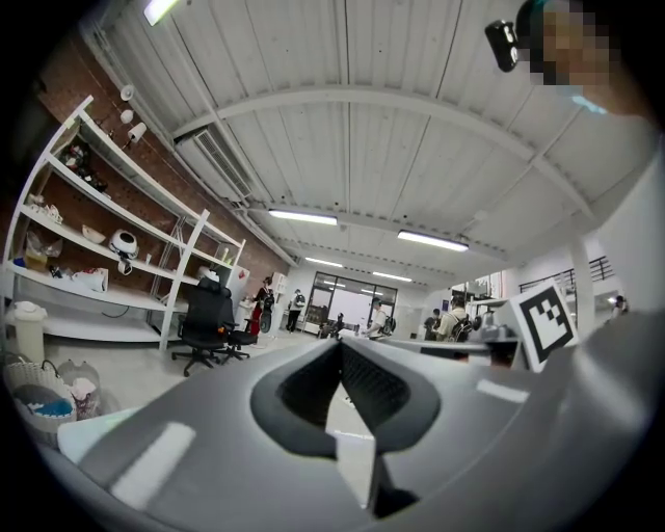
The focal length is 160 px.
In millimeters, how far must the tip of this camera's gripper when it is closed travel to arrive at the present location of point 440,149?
1953

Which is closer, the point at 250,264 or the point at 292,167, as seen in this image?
the point at 292,167

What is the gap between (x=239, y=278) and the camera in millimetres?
2820

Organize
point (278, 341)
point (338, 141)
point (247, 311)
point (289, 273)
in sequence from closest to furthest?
point (338, 141) < point (247, 311) < point (278, 341) < point (289, 273)

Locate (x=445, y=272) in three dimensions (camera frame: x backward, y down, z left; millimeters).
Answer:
(-4300, 248, -3428)

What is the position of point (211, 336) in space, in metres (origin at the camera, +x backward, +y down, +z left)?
(-1.604, 0.919, 1.590)

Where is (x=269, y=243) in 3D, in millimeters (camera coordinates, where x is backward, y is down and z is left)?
(-4221, -601, 1853)

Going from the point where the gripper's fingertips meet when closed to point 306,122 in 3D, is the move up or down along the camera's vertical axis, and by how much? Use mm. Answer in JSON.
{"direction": "up", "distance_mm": 1538}

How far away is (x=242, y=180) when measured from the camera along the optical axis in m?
2.050

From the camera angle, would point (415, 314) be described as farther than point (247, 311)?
Yes

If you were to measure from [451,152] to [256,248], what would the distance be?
4.515 meters

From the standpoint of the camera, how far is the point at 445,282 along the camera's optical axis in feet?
14.197

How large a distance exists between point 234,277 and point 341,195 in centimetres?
242.5

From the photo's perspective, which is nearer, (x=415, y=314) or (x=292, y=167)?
(x=292, y=167)

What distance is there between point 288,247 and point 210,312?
3259 millimetres

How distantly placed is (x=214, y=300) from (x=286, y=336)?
297.1 centimetres

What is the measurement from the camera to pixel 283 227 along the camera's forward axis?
3.975 m

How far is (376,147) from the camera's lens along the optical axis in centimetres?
141.6

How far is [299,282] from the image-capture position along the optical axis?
533.0 centimetres

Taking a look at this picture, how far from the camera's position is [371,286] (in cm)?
514.1

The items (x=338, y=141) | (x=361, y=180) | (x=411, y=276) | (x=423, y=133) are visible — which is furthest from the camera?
(x=411, y=276)

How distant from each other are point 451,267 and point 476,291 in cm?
345.8

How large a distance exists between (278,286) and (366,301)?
9.841ft

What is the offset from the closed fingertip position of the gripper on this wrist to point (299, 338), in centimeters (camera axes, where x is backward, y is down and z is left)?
(-441.1, 222.0, 110.0)

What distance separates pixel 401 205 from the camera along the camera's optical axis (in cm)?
218.6

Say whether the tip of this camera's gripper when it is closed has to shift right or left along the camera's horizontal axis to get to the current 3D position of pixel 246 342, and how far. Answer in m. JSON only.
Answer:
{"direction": "left", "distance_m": 1.256}

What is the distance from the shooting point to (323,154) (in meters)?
1.655
